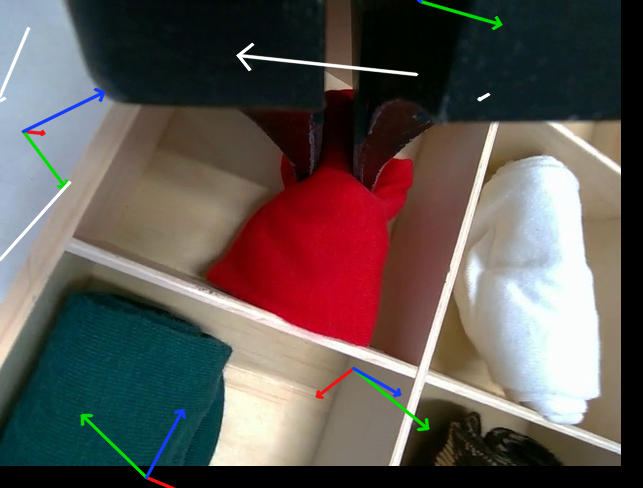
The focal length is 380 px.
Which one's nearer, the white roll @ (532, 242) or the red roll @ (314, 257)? The red roll.
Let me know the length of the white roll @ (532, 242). 101 millimeters.
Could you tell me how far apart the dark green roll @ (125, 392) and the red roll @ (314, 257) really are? 59 millimeters.
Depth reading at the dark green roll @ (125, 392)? 85 millimeters.
